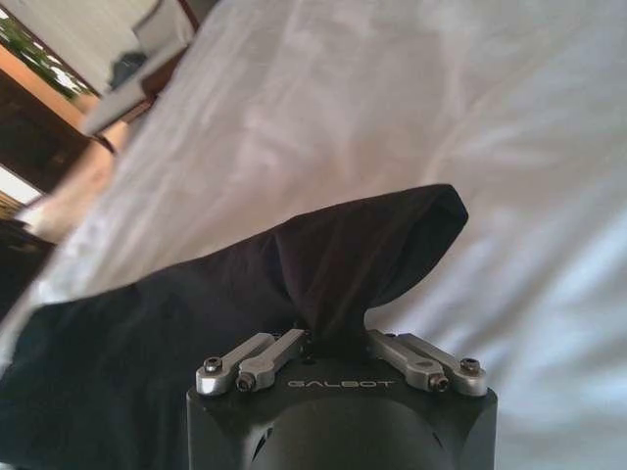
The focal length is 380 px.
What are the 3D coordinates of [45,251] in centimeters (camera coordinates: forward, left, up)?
(295.4, 204.7, -10.1)

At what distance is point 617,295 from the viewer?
0.633 feet

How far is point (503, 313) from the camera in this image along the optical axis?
0.222 m

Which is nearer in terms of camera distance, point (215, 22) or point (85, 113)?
point (215, 22)

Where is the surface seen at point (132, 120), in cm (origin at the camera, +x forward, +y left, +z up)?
(401.5, 185.6, 123.8)

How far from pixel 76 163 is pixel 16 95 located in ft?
2.901

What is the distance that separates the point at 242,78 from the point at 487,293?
0.595m

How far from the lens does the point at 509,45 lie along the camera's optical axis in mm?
337

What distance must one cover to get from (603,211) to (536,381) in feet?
0.353

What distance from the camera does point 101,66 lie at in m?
3.827

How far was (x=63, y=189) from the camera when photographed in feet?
13.372

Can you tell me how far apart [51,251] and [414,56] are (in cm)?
324.0

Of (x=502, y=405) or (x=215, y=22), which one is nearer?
(x=502, y=405)

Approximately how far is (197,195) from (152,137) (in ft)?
1.325

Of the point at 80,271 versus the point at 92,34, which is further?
the point at 92,34

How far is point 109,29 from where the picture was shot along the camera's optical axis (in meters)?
3.525

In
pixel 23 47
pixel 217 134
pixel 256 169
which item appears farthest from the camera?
pixel 23 47

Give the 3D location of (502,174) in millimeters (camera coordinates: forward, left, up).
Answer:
(276, -140, 46)

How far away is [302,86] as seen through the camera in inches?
20.64

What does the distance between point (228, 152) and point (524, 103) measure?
370mm

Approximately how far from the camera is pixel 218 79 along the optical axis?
0.751m

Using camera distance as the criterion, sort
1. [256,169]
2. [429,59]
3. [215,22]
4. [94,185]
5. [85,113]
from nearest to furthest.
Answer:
[429,59], [256,169], [215,22], [94,185], [85,113]

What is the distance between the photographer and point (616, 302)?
0.192 meters
